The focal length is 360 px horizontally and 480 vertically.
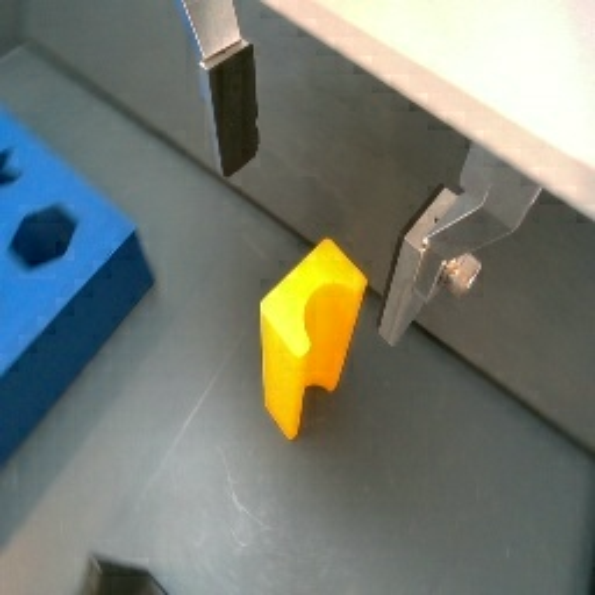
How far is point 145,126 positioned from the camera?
0.366 metres

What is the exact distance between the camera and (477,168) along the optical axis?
0.094 meters

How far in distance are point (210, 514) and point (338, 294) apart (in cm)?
13.4

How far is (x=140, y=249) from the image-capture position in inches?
10.44

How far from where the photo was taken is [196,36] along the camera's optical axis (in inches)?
4.96

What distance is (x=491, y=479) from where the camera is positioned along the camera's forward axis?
0.240m

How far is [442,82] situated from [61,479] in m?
0.266

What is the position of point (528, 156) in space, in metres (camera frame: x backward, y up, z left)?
(-0.072, 0.021, -0.048)

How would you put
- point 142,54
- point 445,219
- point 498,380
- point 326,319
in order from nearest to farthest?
point 445,219 → point 326,319 → point 498,380 → point 142,54

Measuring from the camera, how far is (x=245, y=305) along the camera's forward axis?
0.288m

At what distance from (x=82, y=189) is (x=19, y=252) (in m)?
0.053

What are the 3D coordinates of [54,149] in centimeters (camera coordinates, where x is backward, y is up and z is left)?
(-35.1, 10.8, 23.1)

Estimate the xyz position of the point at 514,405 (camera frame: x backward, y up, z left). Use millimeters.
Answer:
(-262, -59, -163)

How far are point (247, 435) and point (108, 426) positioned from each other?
0.312 feet

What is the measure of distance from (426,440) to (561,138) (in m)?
0.211

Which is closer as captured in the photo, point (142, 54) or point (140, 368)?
point (140, 368)

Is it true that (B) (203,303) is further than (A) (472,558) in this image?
Yes

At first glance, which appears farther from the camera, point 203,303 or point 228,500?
point 203,303

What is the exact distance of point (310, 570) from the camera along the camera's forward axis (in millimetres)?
215

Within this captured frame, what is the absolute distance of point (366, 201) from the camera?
11.09 inches

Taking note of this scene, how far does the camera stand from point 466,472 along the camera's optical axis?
24.2 cm

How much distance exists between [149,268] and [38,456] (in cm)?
12.0

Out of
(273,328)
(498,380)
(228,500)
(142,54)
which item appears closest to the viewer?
(273,328)
